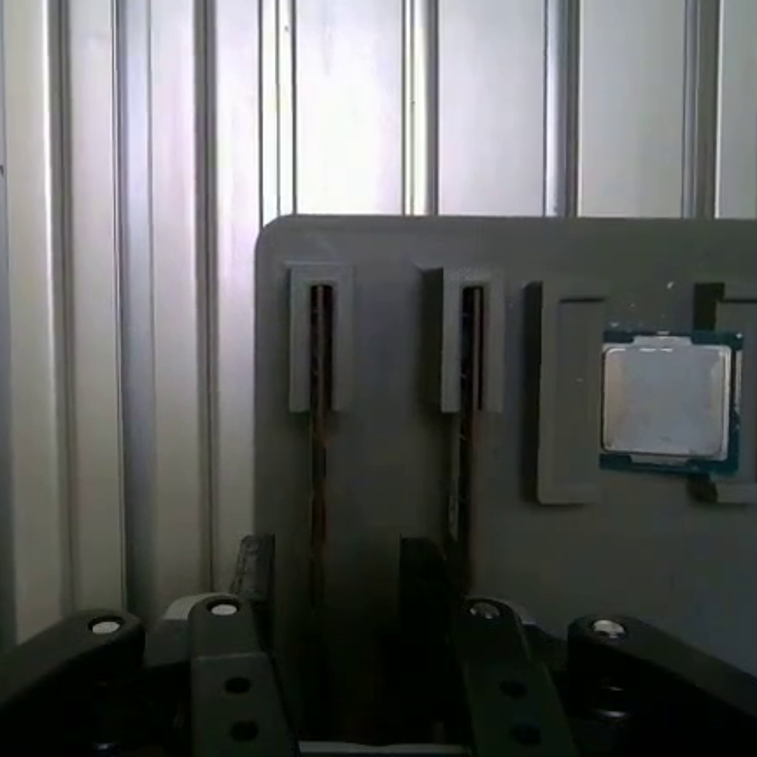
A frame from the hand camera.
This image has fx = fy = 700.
Can I get the width of the square processor chip? Tell me briefly.

I'd put it at 33 mm.

